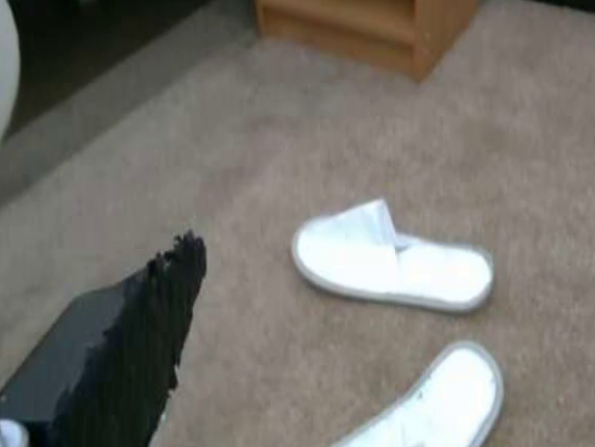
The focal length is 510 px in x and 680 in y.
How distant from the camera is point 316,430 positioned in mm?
544

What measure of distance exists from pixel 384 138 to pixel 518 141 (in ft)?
0.750

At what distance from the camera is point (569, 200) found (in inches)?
27.78

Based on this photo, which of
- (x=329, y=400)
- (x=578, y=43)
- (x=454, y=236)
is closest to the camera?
(x=329, y=400)

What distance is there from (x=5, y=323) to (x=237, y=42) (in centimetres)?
65.7

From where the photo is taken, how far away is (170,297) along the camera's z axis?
0.109 metres

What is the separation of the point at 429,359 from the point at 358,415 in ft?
0.330

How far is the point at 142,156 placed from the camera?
0.931 metres

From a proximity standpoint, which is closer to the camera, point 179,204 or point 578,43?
point 179,204

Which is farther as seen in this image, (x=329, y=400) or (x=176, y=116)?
(x=176, y=116)

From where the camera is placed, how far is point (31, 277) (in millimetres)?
772

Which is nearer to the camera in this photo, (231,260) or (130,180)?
(231,260)

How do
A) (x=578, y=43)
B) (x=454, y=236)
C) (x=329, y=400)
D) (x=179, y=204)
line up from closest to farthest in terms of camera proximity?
(x=329, y=400) < (x=454, y=236) < (x=179, y=204) < (x=578, y=43)

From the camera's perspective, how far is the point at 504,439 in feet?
1.627

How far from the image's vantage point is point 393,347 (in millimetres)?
594

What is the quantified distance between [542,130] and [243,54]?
2.085 ft

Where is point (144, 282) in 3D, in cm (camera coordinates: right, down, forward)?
(-2.9, 0.9, 10.2)

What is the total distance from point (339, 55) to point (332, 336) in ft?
1.936

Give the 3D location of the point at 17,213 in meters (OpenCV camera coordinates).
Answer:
(-0.439, -0.010, 0.872)

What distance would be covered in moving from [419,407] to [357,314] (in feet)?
0.481

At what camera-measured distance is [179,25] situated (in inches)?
49.70

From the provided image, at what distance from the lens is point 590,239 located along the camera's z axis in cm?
65.2

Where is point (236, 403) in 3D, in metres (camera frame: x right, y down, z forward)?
(-0.067, 0.155, 0.585)
